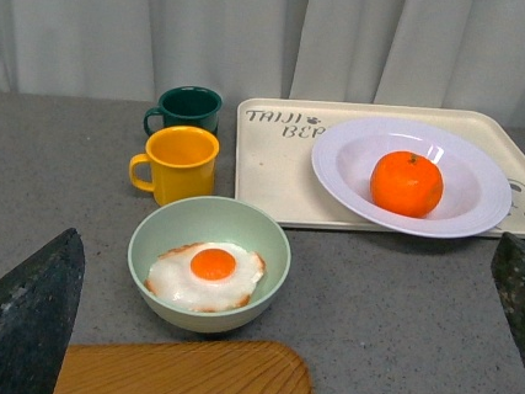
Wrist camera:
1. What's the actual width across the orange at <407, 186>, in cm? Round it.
8cm, roughly.
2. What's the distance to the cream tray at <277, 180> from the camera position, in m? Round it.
About 0.59m.
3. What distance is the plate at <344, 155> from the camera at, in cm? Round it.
Close to 61cm.
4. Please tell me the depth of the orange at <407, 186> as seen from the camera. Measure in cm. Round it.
The orange at <407, 186> sits about 51cm away.
